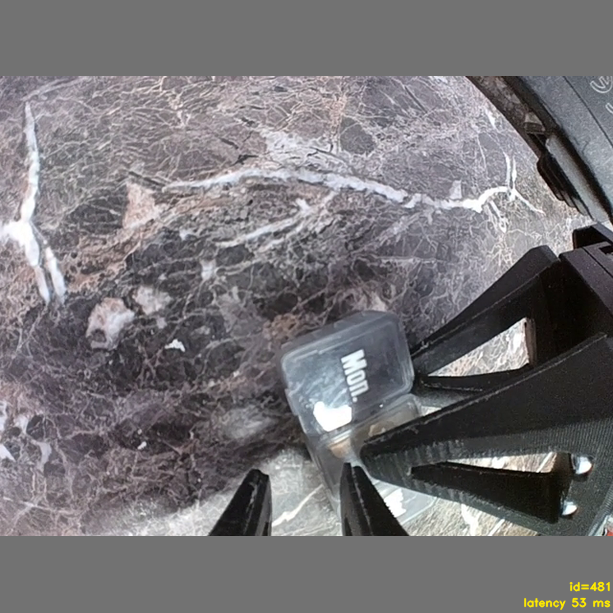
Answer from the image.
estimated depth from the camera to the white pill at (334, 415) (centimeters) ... 9
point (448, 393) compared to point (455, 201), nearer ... point (448, 393)
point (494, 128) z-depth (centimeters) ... 16
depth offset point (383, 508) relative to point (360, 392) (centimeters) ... -3
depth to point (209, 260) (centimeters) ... 10
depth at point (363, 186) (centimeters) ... 12
